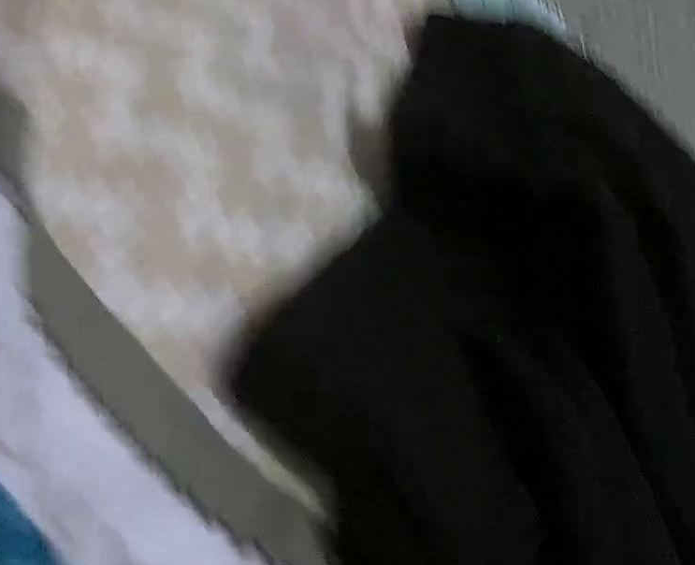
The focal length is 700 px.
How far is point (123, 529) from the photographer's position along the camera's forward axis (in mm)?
139

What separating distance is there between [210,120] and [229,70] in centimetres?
2.7

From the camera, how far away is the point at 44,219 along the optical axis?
0.166 meters

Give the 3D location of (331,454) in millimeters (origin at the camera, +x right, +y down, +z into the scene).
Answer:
(-4, 41, 165)

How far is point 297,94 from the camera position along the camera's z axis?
0.796 ft

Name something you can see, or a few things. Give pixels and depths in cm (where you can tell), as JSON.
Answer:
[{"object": "cream textured blanket", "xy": [134, 70], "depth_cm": 20.8}, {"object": "black pants", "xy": [564, 351]}]

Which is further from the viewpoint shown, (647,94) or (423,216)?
(647,94)

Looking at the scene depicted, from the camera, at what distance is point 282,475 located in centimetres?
16.6

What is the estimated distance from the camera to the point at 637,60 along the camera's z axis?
1.482 ft

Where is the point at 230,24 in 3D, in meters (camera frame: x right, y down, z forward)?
(-0.047, -0.096, 0.246)

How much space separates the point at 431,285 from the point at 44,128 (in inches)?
4.80

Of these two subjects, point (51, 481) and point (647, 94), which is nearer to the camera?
point (51, 481)

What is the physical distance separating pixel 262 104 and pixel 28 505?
0.149 meters

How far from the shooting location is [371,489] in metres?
0.159

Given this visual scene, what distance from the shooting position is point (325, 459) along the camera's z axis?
0.166m

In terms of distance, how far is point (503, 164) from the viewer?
0.218 metres

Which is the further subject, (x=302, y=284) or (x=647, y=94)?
(x=647, y=94)

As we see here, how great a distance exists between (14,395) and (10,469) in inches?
0.63
